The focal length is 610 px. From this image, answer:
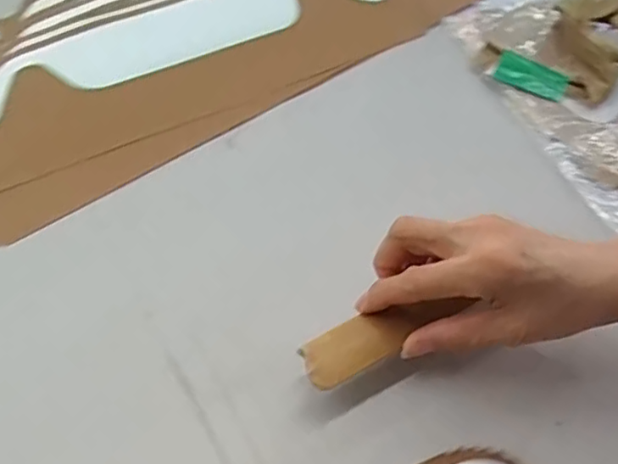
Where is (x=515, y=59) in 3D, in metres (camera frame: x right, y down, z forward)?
(0.181, -0.150, 0.521)

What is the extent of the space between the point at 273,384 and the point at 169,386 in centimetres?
6.0

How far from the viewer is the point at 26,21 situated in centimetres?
55.2

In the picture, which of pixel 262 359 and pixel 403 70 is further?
pixel 403 70

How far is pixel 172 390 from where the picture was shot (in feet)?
1.17

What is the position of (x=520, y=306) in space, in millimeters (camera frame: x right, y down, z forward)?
(111, 39, 316)

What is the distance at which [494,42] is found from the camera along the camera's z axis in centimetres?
53.4

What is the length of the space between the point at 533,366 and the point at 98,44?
0.42 m

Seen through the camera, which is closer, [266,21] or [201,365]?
[201,365]

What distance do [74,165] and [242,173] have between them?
0.12m

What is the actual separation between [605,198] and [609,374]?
0.460 feet

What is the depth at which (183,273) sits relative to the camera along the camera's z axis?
406mm

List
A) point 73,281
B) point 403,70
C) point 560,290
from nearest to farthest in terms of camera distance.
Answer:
point 560,290, point 73,281, point 403,70

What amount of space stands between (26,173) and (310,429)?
26.8 cm

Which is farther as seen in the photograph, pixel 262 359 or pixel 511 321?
pixel 262 359

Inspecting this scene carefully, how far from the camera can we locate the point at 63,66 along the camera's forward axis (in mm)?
499

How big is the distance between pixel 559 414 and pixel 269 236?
0.724 ft

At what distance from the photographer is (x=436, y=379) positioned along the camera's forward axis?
361mm

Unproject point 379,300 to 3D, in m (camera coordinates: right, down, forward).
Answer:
(0.040, 0.039, 0.345)

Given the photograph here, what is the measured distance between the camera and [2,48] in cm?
53.4

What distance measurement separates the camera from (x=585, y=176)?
450 millimetres

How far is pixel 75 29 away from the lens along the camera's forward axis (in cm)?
53.1

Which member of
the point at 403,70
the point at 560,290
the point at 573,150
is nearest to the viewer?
the point at 560,290
